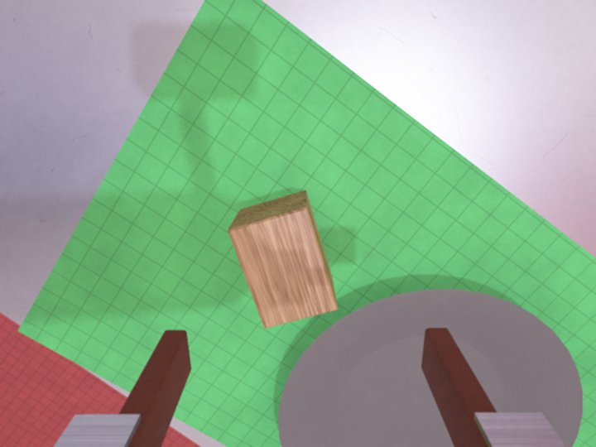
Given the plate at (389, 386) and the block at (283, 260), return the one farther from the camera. Of the plate at (389, 386) and the block at (283, 260), the one farther from the camera is the plate.
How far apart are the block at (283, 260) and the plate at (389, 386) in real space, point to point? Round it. As the crow flies, the block at (283, 260) to the plate at (389, 386) is 15 centimeters.
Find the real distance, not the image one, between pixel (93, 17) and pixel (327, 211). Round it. distance from pixel (93, 17) to pixel (327, 211) is roughly 19 centimeters
